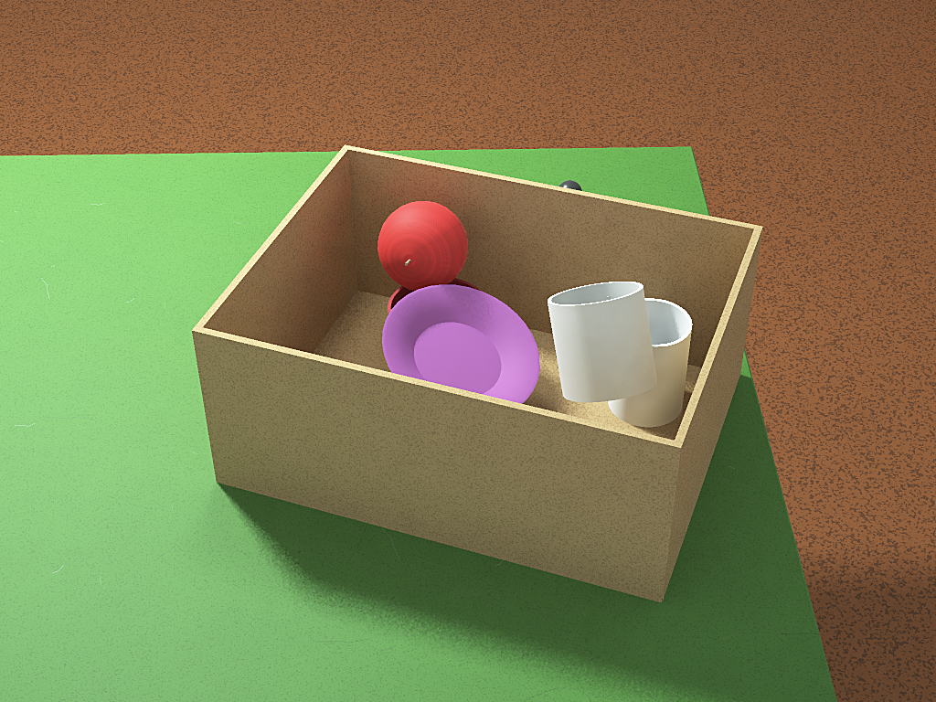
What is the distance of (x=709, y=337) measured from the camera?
4.420 feet

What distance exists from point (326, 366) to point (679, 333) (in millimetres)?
352

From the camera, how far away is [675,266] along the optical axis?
1312mm

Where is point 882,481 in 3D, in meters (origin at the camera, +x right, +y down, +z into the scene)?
(0.614, 0.193, 2.135)

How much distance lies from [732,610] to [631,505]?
132 mm

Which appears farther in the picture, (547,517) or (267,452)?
(267,452)

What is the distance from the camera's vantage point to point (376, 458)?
116.7 cm

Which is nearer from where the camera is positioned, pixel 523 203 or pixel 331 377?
pixel 331 377

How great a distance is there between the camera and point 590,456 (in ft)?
3.548

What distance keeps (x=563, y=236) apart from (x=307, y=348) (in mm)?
266

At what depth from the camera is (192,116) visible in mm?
2962

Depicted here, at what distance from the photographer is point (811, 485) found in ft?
6.983

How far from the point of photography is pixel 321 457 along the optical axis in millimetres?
1190

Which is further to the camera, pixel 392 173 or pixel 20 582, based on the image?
pixel 392 173

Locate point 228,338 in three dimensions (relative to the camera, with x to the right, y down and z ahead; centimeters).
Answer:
(-19.0, -1.0, 114.4)

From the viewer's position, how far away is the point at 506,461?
3.661ft

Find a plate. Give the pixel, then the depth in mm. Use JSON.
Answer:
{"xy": [462, 342], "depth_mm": 1276}

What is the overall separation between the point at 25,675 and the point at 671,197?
2.835 feet
